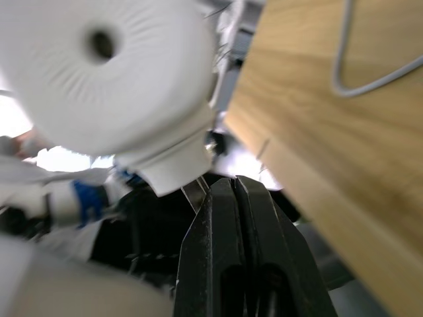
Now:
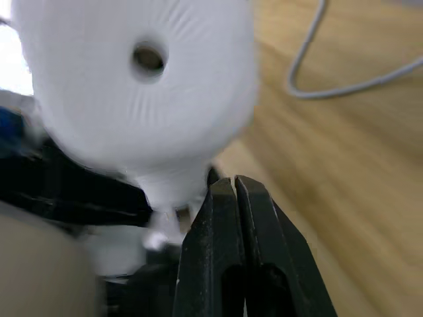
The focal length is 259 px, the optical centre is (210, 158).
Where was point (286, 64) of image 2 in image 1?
[328, 66]
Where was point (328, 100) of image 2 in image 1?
[387, 87]
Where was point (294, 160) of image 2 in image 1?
[366, 166]
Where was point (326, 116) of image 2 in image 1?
[390, 106]
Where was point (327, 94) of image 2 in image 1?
[383, 81]
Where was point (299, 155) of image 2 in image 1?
[370, 159]
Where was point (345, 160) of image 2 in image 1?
out of view
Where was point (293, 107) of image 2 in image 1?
[348, 108]
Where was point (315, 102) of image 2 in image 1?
[372, 94]
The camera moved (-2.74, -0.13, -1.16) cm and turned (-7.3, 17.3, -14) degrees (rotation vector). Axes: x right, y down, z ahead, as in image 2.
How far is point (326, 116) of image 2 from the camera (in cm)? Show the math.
In image 1: (390, 106)
Lens distortion: too large to triangulate
Depth ≈ 29.9 cm
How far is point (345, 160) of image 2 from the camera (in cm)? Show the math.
In image 1: out of view, so can't triangulate
Depth ≈ 26.8 cm
